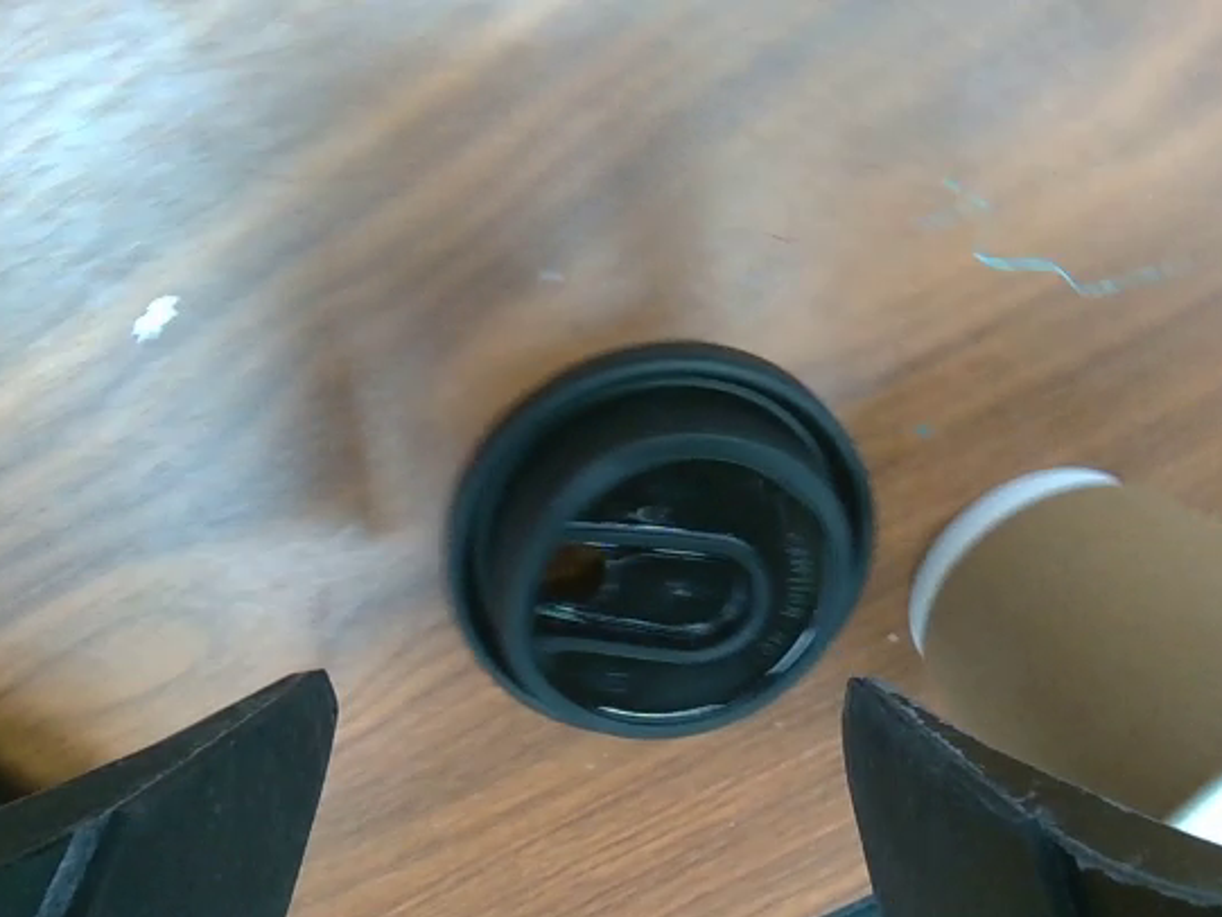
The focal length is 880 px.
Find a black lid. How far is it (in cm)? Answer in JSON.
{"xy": [660, 531], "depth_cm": 16.5}
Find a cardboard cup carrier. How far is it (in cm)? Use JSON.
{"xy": [1107, 633], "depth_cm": 14.9}
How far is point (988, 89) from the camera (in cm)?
15.1
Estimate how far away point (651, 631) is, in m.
0.178
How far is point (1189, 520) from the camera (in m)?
0.168
